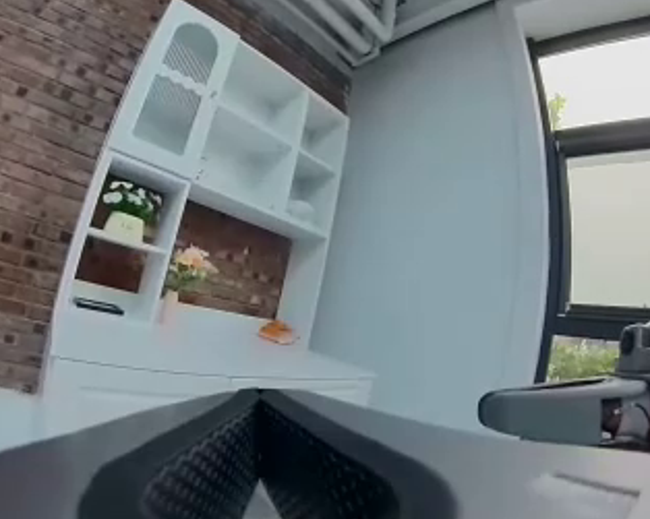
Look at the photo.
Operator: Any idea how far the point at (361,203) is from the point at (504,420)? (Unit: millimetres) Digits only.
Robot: 1657
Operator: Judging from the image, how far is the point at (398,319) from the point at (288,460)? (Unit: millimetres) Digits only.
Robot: 1456
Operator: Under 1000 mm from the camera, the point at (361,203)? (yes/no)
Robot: no
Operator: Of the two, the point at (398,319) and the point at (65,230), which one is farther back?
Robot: point at (398,319)
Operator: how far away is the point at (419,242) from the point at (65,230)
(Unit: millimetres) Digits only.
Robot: 1516
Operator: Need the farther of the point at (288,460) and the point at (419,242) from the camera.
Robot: point at (419,242)
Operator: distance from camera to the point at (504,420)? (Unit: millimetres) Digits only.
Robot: 187
